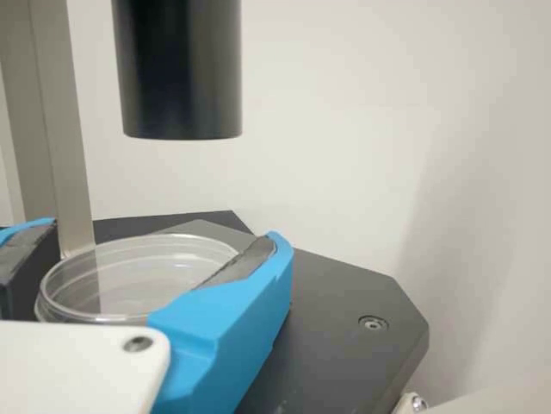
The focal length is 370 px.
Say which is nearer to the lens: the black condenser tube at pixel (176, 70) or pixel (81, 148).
the black condenser tube at pixel (176, 70)
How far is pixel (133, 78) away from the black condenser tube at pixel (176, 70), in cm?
1.5 cm
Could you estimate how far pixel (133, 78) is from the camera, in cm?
12.2 cm
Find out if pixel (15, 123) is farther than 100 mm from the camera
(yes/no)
yes
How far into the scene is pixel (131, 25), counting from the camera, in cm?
11.8 cm
